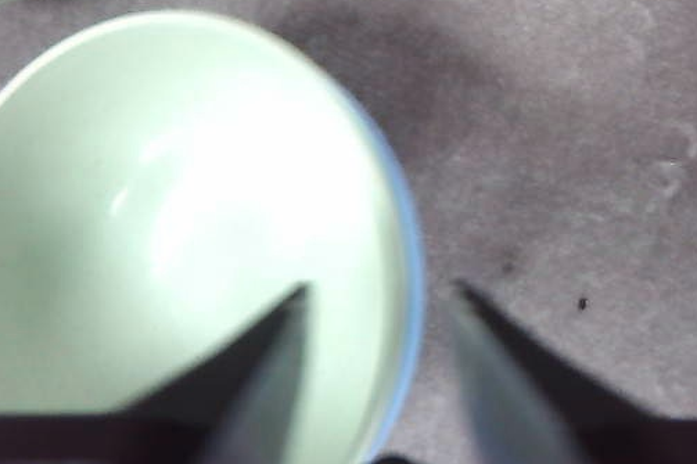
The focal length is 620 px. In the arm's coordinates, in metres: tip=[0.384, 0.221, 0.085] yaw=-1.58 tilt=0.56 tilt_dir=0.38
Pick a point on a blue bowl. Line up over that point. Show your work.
Blue bowl: at (415, 250)
Where the gripper would land: (406, 292)
Gap right in the picture ≈ 0.003 m
Gap up in the picture ≈ 0.011 m
Picture right, in the arm's axes = (cos(yaw), sin(yaw)) = (cos(-1.58), sin(-1.58)) = (-0.009, -1.000)
Picture up, in the arm's axes = (-sin(yaw), cos(yaw)) = (1.000, -0.009)
Move = gap right × picture right + gap up × picture up = 0.003 × (-0.009, -1.000) + 0.011 × (1.000, -0.009) = (0.011, -0.003) m
Target = tip + move = (0.384, 0.221) + (0.011, -0.003) = (0.395, 0.218) m
Length of the move = √(0.011² + (-0.003)²) = 0.011 m
Already lined up (within 0.02 m)? 0.011 < 0.02, so yes
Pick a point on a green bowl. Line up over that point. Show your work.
Green bowl: at (162, 234)
Where the gripper would land: (406, 292)
Gap right in the picture ≈ -0.092 m
Gap up in the picture ≈ 0.017 m
Picture right, in the arm's axes = (cos(yaw), sin(yaw)) = (cos(-1.58), sin(-1.58)) = (-0.009, -1.000)
Picture up, in the arm's axes = (-sin(yaw), cos(yaw)) = (1.000, -0.009)
Move = gap right × picture right + gap up × picture up = -0.092 × (-0.009, -1.000) + 0.017 × (1.000, -0.009) = (0.018, 0.092) m
Target = tip + move = (0.384, 0.221) + (0.018, 0.092) = (0.402, 0.313) m
Length of the move = √(0.018² + 0.092²) = 0.094 m
Already lined up (within 0.02 m)? 0.094 ≥ 0.02, so no
